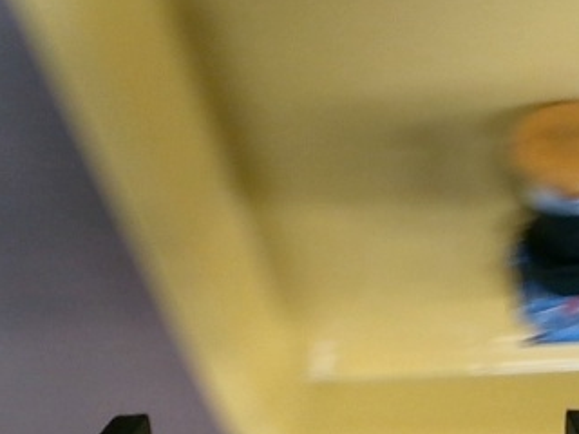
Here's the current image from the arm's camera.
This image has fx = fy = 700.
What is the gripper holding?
The gripper doesn't appear to be holding anything.
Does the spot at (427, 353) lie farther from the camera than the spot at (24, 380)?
no
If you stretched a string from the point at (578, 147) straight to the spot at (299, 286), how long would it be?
12.3 centimeters
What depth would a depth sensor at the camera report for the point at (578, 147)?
19.3 centimeters
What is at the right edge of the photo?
a blurry object with an orange top
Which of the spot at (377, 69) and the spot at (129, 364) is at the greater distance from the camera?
the spot at (129, 364)
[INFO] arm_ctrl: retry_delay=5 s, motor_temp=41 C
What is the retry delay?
5 s
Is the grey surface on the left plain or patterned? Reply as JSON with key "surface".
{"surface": "plain"}
